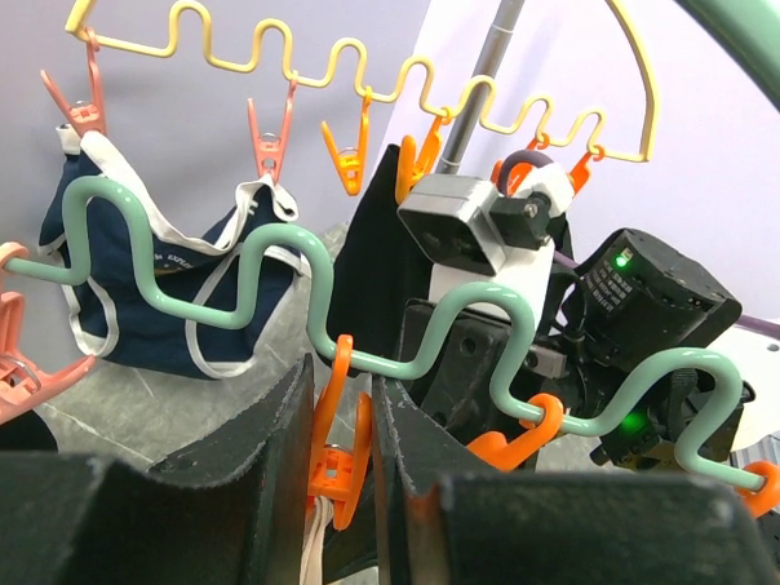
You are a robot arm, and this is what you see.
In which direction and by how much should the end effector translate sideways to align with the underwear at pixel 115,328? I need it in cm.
20.0 centimetres to the left
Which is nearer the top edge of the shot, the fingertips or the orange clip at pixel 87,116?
the orange clip at pixel 87,116
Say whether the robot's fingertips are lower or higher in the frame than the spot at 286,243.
lower
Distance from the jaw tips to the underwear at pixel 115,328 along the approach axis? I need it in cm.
16.8 centimetres
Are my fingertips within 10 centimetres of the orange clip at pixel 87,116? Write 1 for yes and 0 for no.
0
